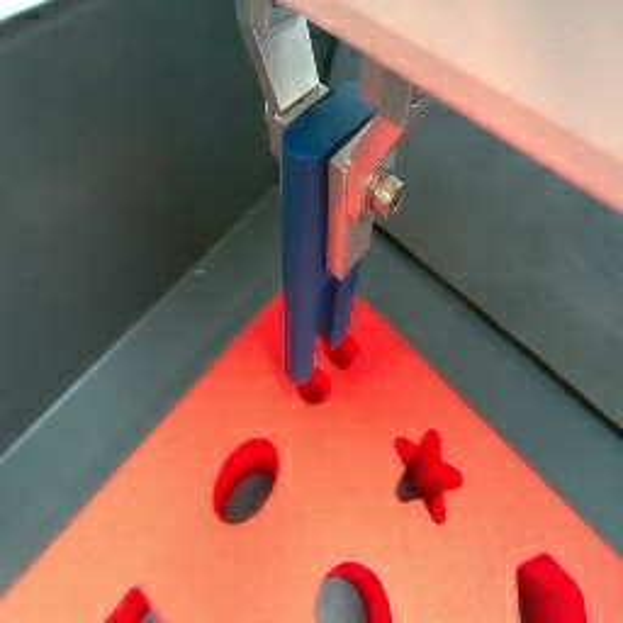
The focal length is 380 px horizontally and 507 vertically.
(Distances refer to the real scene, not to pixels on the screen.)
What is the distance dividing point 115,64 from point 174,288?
0.12 meters

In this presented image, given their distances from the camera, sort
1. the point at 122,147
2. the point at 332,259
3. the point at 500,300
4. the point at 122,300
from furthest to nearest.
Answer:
the point at 500,300
the point at 122,300
the point at 122,147
the point at 332,259

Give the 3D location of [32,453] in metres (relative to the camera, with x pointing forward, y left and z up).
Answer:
(0.233, 0.168, -0.066)

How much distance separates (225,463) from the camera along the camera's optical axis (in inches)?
7.67

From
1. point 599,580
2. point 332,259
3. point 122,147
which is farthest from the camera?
point 122,147

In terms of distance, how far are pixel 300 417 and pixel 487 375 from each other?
16.2 centimetres

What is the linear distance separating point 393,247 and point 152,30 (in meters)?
0.22

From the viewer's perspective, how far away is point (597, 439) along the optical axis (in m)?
0.27

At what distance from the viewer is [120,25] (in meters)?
0.21

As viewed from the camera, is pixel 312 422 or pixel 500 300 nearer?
pixel 312 422

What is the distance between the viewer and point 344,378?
219 mm

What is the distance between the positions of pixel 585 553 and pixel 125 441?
0.860ft

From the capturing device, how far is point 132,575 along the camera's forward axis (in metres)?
0.17

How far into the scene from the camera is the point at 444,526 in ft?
0.62

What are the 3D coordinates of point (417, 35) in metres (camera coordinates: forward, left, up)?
(0.069, -0.021, 0.038)

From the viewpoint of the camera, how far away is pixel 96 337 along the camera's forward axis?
25.5cm

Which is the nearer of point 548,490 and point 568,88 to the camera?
point 568,88

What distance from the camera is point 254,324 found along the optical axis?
9.04 inches

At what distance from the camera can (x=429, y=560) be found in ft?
0.60

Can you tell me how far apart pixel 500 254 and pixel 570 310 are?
57mm

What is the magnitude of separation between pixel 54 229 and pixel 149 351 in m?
0.08

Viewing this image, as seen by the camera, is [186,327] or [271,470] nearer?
[271,470]

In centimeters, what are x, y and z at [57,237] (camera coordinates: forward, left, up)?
(21.7, 14.3, 3.2)
